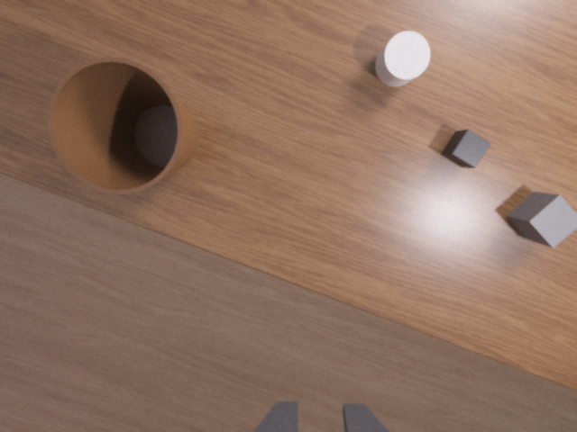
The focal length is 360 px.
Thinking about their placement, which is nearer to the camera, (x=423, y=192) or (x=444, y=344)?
(x=423, y=192)

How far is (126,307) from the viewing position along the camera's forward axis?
1.295 m

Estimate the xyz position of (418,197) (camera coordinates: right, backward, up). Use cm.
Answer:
(12.2, -33.6, 1.7)

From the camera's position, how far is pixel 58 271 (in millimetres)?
1274

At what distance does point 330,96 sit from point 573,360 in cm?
36.0

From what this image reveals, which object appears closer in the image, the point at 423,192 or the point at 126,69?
the point at 126,69

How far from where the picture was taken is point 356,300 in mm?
351

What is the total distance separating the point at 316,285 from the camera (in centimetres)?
34.9

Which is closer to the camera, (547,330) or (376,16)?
(376,16)

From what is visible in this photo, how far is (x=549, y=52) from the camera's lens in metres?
0.315

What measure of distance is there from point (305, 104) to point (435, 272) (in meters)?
0.202

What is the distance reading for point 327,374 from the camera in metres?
1.338

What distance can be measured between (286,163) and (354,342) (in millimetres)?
1141

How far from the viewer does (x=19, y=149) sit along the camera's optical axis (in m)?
0.328

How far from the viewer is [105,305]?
50.95 inches

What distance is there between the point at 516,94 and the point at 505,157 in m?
0.055

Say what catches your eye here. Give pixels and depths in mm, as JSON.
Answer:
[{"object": "block", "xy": [465, 148], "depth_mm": 305}, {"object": "cap", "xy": [402, 58], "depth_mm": 287}]

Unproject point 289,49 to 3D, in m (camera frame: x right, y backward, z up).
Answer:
(0.001, -0.315, 0.147)
